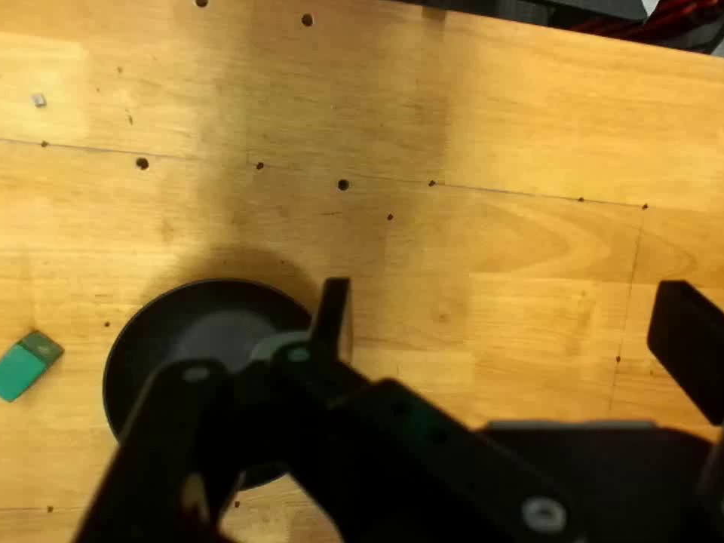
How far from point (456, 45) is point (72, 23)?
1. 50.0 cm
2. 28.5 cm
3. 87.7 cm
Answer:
2.
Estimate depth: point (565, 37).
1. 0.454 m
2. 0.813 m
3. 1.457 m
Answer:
1.
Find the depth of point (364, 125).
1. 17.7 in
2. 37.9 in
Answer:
1.
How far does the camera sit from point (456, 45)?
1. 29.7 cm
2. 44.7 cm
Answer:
2.
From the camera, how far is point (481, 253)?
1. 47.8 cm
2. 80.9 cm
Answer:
1.
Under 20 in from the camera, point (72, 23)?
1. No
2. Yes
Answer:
2.
